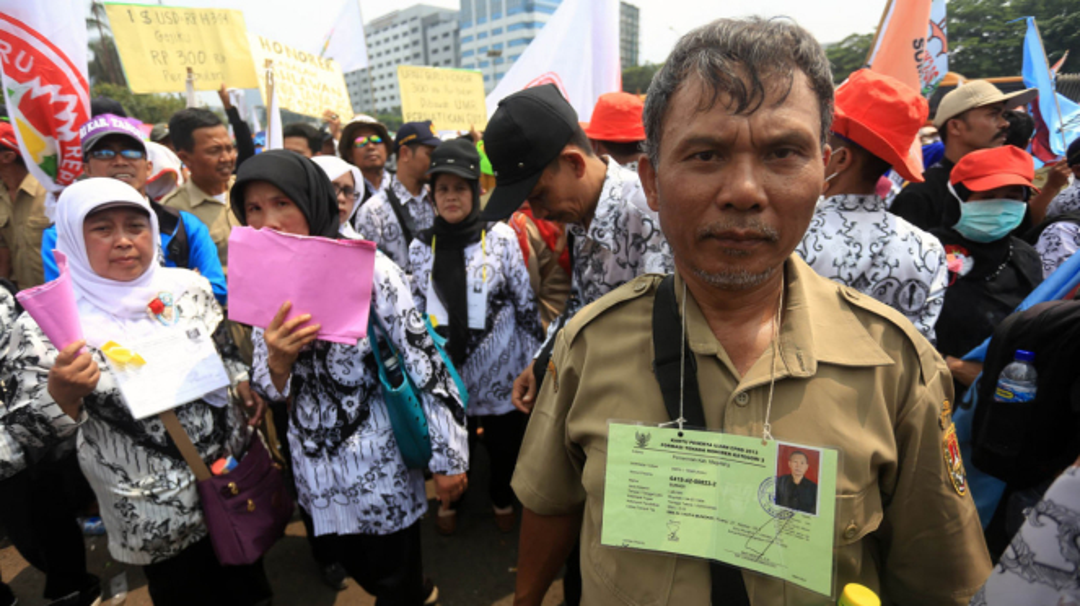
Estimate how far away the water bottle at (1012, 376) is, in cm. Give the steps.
Edges: (1017, 349), (1017, 403)
Actual size ≈ 17.5 cm
Size in pixels = 403 - 349 = 54 px
Focal length ≈ 530 px
Distance from the camera = focal length · actual size / size in pixels = 530 · 17.5 / 54 = 171.8 cm
